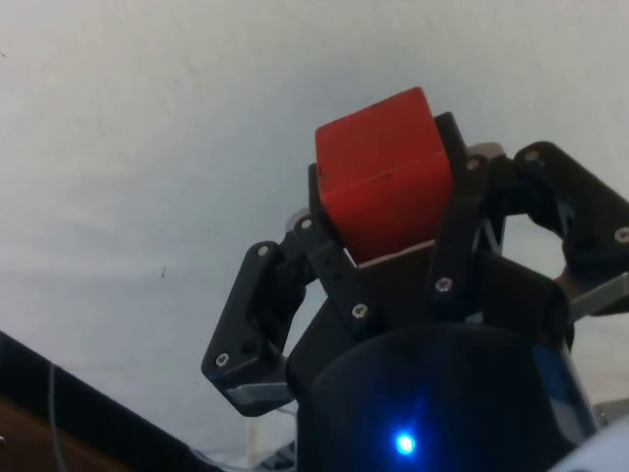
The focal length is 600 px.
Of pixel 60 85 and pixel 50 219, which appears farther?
pixel 50 219

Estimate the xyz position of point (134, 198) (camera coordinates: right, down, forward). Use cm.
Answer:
(-16.3, -4.3, 53.5)

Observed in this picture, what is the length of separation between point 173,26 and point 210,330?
0.361 metres

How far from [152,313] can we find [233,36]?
34.3 cm

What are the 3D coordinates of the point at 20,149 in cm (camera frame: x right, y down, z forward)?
(-24.6, -8.0, 50.0)

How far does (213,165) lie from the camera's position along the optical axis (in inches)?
19.93

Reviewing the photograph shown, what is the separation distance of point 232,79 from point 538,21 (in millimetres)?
218

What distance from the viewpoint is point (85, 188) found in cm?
52.9

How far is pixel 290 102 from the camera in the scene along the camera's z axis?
18.12 inches

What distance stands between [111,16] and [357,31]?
0.169 meters

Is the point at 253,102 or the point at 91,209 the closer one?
the point at 253,102

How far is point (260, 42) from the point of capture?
0.426 meters

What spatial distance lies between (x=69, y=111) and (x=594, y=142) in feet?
1.362

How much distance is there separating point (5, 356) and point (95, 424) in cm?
17.4

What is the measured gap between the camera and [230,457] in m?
0.912

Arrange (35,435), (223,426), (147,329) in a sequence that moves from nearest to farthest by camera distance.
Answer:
1. (147,329)
2. (223,426)
3. (35,435)

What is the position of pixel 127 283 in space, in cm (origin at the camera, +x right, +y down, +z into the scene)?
(-19.6, 3.8, 62.1)

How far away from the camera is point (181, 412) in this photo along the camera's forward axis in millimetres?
815

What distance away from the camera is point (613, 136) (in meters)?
0.476

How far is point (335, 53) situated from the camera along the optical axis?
1.410 ft

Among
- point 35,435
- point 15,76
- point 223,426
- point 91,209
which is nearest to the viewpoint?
point 15,76

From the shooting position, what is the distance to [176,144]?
0.491 metres

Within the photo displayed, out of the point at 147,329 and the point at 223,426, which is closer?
the point at 147,329
